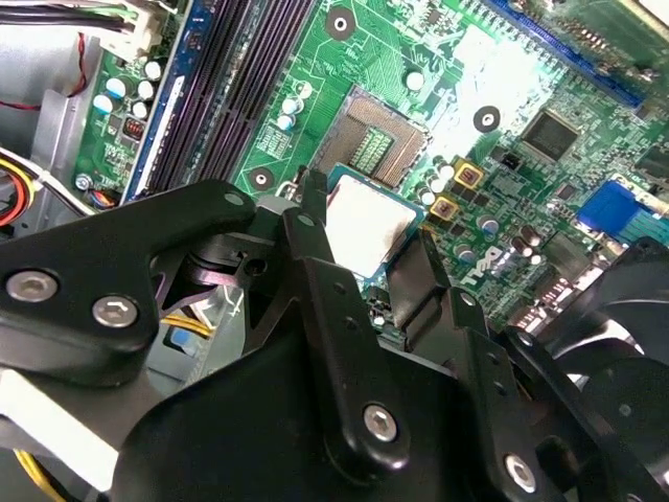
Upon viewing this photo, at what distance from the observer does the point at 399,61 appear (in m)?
0.172

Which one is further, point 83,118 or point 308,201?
point 83,118

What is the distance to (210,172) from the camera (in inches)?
7.62

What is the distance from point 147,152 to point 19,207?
67 mm

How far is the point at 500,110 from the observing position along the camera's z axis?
0.592ft

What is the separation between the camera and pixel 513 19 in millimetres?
158

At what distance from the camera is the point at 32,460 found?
17.3 centimetres

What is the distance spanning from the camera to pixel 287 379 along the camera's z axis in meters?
0.070

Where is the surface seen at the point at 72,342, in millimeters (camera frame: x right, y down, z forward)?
(-37, 13, 58)

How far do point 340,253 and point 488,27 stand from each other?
0.359 ft

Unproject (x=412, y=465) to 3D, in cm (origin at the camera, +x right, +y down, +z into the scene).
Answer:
(1.3, 3.5, 6.7)

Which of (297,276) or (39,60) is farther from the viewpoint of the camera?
(39,60)

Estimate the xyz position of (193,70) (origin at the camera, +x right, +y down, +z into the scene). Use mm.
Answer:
(-56, -72, 166)

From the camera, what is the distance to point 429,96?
178 millimetres

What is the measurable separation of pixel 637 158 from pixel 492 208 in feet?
0.221

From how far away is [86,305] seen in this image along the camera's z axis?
0.063 meters

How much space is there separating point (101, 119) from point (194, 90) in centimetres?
4.9

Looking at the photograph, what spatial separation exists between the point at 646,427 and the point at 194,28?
0.197 m

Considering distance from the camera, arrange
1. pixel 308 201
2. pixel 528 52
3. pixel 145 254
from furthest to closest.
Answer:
pixel 528 52, pixel 308 201, pixel 145 254

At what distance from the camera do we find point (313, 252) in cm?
10.0

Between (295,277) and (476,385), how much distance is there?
4.4cm

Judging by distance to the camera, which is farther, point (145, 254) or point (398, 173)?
point (398, 173)

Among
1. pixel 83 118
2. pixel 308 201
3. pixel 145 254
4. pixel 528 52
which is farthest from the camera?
pixel 83 118
